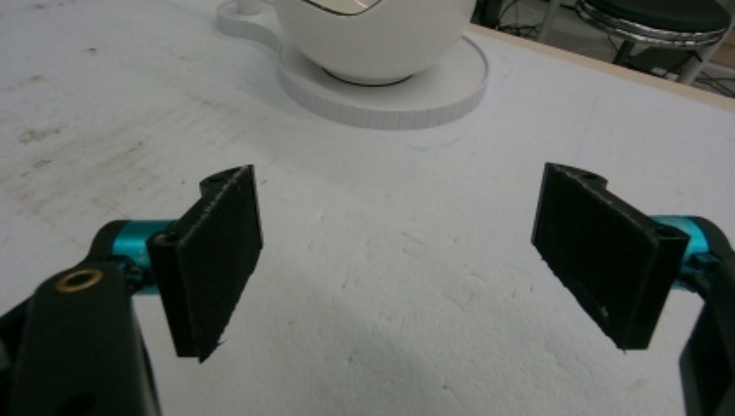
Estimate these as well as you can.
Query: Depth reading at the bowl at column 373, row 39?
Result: Roughly 214 millimetres from the viewpoint.
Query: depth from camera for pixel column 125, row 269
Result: It's 78 millimetres away.
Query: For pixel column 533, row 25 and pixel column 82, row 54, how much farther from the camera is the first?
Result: By about 1563 millimetres.
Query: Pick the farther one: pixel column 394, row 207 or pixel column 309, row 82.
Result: That's pixel column 309, row 82.
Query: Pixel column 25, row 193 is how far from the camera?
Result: The camera is 192 millimetres from pixel column 25, row 193.
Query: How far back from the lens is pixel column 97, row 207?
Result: Pixel column 97, row 207 sits about 187 millimetres away.
